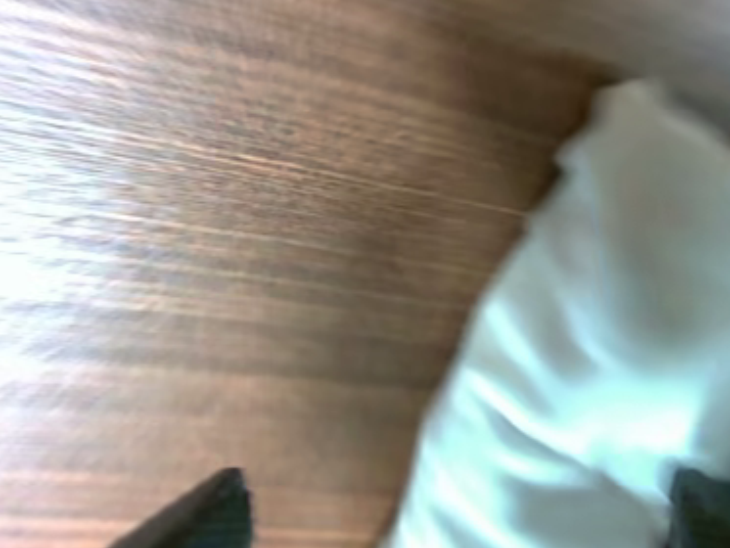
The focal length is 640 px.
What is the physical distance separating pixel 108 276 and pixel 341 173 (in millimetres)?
45

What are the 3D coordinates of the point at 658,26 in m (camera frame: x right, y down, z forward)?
(0.050, -0.042, 0.101)

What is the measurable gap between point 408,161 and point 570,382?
0.163ft

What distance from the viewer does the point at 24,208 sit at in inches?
4.39

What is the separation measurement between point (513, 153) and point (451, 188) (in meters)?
0.013

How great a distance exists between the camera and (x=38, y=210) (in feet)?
0.367

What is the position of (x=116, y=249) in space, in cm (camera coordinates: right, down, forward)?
(-4.2, -0.4, 11.7)

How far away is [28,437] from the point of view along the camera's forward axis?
0.140 metres

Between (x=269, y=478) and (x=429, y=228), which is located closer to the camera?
(x=429, y=228)

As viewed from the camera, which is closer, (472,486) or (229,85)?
(229,85)

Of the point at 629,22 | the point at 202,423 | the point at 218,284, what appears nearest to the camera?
the point at 629,22

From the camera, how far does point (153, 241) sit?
117mm

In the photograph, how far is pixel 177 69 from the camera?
0.330 ft

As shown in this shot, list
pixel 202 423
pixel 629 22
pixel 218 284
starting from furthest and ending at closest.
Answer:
1. pixel 202 423
2. pixel 218 284
3. pixel 629 22

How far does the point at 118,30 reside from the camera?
0.097 meters

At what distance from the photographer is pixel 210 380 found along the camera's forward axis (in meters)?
0.137

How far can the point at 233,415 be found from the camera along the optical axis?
143mm

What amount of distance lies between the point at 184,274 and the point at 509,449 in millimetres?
69

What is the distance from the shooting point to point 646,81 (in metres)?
0.107

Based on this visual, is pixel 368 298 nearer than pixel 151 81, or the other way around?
pixel 151 81

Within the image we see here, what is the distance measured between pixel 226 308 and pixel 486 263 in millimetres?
51

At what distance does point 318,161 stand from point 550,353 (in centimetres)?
5.3

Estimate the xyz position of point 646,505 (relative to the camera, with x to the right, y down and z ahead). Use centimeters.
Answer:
(5.6, 4.6, 11.8)
